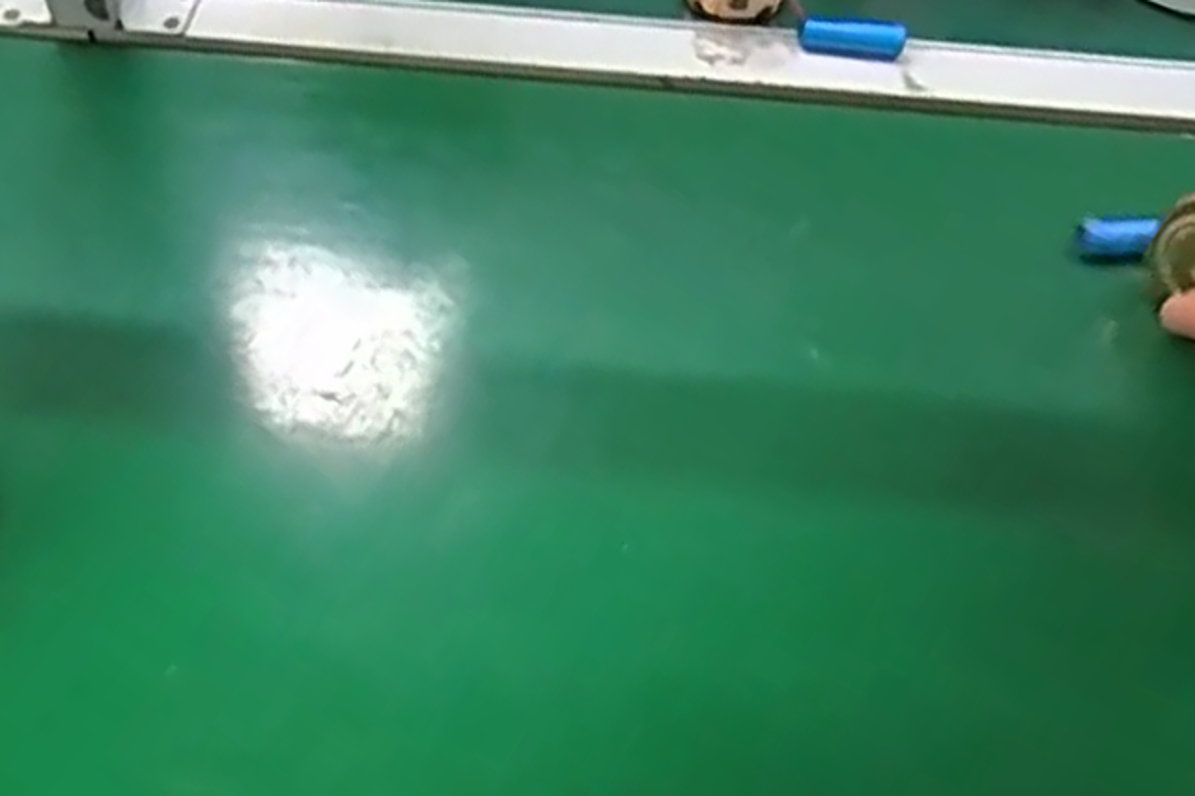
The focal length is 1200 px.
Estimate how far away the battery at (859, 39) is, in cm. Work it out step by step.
Edge pixels: (798, 35), (906, 43)
Real span ≈ 5.5 cm
Span in the image = √((906 − 798)² + (43 − 35)²) = 108 px
Depth = focal length × real span ÷ span in the image = 1200 × 5.5 ÷ 108 = 61.1 cm
